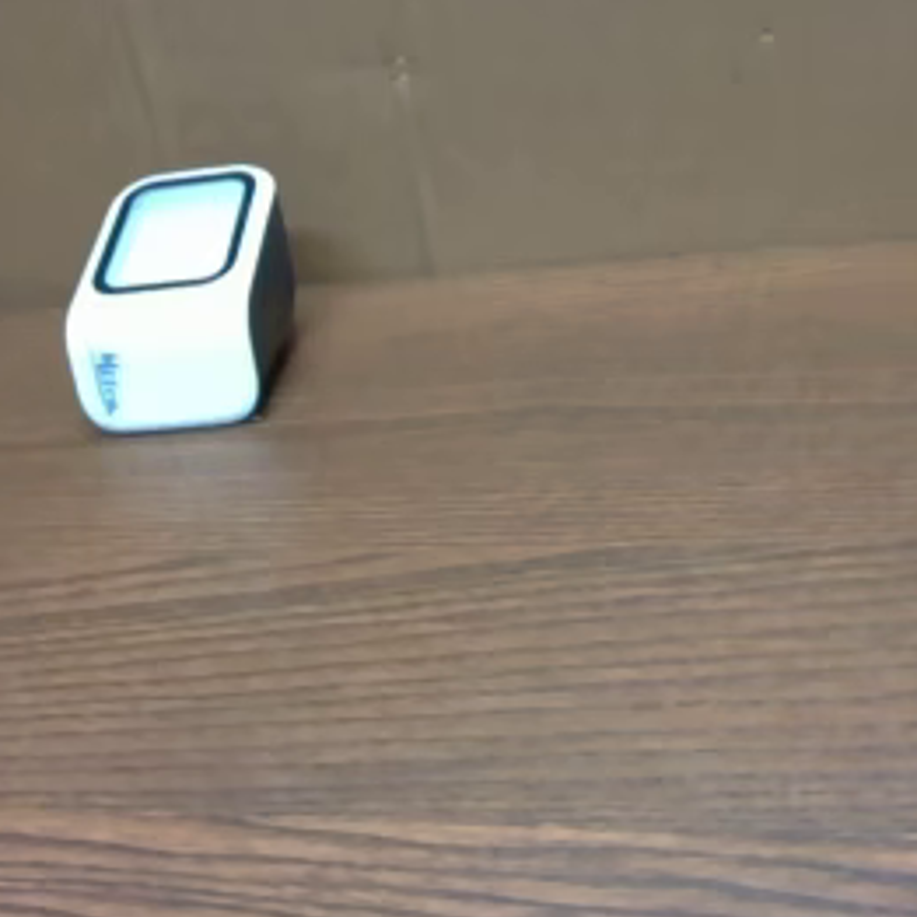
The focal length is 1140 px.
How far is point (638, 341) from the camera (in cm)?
53.7
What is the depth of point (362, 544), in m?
0.43
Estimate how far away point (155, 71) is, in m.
0.63
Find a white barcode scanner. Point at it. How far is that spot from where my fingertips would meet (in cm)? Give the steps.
Where the fingertips would meet: at (482, 735), depth ≈ 9.5 cm
White barcode scanner: at (180, 320), depth ≈ 50.7 cm
Ahead = object depth - fingertip depth = 50.7 - 9.5 = 41.2 cm
Right of the fingertips ≈ -13.6 cm
Down from the fingertips ≈ -3.4 cm
Total distance = √(ahead² + right² + down²) = √(41.2² + (-13.6)² + (-3.4)²) = 43.5 cm
